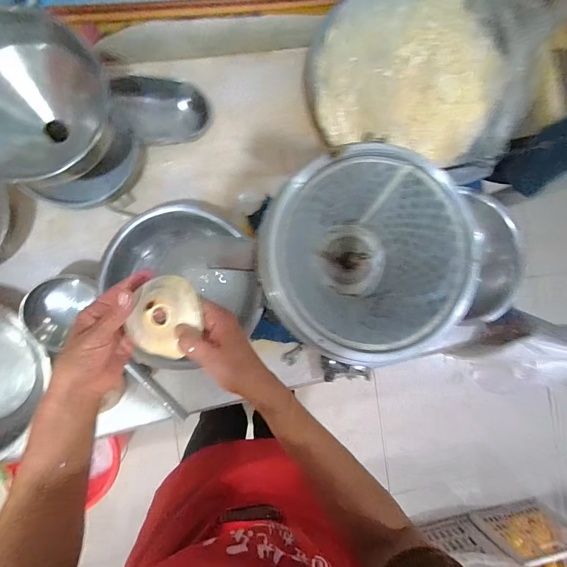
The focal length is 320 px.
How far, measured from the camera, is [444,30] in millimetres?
621

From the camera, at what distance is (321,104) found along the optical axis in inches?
25.49

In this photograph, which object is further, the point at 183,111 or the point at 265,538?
the point at 183,111

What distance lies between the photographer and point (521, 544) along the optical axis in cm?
124.3

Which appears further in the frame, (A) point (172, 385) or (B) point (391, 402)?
(B) point (391, 402)

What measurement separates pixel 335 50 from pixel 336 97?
92 mm

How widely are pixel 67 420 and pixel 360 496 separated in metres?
0.30

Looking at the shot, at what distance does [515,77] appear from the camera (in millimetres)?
651

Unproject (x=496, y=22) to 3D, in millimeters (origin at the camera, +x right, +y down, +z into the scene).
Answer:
(446, -548, 675)

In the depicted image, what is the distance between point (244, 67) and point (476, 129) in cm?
53.8

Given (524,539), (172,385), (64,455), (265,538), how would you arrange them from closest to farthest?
(64,455)
(265,538)
(172,385)
(524,539)

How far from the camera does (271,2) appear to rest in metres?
0.70

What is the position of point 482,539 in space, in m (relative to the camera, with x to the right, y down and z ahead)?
(0.772, 0.994, 1.250)

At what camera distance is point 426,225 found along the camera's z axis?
0.39 meters

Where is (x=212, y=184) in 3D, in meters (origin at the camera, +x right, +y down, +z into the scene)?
(-0.168, -0.232, 0.758)

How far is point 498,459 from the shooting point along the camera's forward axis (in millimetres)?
1479

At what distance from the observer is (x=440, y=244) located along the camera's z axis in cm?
37.3

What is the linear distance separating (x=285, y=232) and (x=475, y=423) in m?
1.49

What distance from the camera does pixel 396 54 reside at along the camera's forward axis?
23.73 inches

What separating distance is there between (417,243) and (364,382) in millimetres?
1034

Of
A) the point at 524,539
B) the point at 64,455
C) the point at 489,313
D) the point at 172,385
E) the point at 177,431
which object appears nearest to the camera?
the point at 64,455

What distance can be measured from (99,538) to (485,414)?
1590 mm

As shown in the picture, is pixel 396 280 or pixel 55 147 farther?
pixel 55 147
